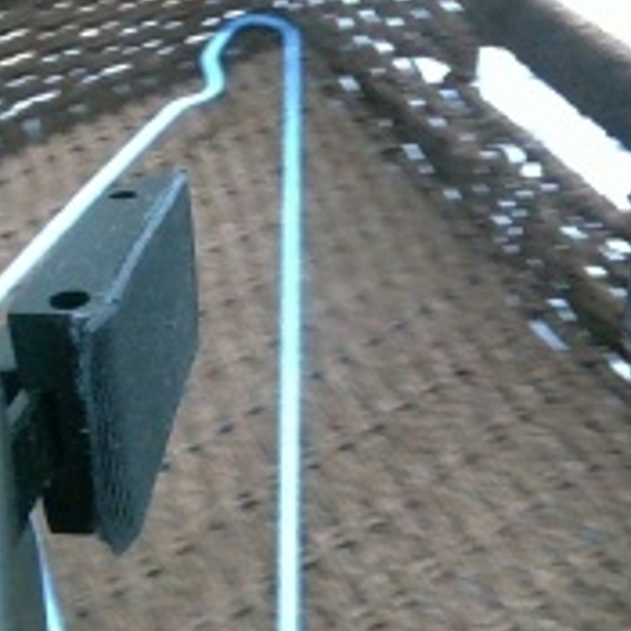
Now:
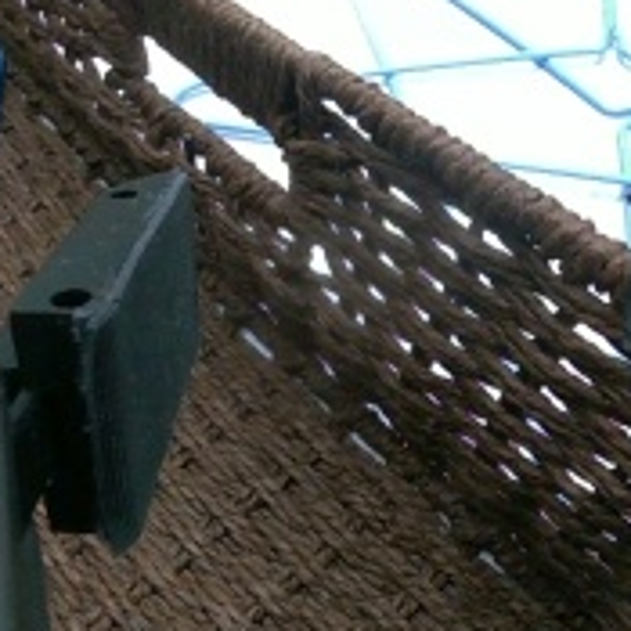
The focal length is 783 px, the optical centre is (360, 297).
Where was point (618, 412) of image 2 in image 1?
out of view
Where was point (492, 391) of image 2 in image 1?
out of view
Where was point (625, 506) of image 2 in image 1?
out of view
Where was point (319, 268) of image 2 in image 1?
out of view
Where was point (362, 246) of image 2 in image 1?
out of view
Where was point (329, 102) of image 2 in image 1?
out of view
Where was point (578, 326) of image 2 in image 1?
out of view
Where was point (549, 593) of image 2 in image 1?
out of view
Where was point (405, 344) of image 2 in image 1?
out of view
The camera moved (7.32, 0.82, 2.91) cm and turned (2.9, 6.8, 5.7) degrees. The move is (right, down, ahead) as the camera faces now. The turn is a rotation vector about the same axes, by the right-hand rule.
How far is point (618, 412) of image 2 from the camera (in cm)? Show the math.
Same point in image 1: out of view, so can't triangulate
Depth ≈ 16.7 cm
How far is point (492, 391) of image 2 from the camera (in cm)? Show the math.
Same point in image 1: out of view, so can't triangulate
Depth ≈ 19.3 cm
